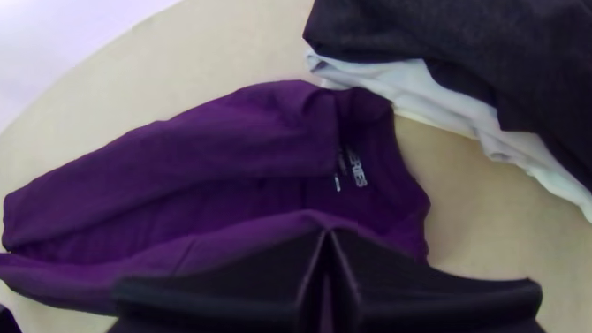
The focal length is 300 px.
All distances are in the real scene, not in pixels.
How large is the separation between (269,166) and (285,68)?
105 millimetres

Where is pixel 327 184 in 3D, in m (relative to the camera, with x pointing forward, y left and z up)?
(0.224, -0.023, -0.013)

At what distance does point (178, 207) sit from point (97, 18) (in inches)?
18.09

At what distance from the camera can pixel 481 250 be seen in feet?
0.639

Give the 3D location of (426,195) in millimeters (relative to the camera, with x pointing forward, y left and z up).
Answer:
(210, -96, -22)

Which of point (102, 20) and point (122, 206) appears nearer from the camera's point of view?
point (122, 206)

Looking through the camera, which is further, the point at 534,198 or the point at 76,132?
the point at 76,132

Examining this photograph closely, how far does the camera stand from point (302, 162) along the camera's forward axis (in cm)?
21.8

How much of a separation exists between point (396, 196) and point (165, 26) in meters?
0.346

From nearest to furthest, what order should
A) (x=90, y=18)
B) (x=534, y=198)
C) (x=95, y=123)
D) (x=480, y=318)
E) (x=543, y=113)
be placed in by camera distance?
(x=480, y=318) < (x=543, y=113) < (x=534, y=198) < (x=95, y=123) < (x=90, y=18)

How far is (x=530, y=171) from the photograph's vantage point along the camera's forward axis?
18.2cm

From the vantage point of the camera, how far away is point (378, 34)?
16.8cm

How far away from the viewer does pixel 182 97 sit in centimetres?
30.1

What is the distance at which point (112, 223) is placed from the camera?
28.1 centimetres

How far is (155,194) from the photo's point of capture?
260 mm

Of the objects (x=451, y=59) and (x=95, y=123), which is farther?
(x=95, y=123)

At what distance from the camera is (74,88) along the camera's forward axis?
1.232 ft

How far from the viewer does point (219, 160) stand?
233mm

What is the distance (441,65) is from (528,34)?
59 millimetres

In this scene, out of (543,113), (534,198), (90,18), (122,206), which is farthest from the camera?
(90,18)

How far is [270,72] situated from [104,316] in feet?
1.032

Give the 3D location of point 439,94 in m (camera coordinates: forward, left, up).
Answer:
(0.176, -0.092, 0.047)

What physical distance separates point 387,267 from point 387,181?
16.0 cm
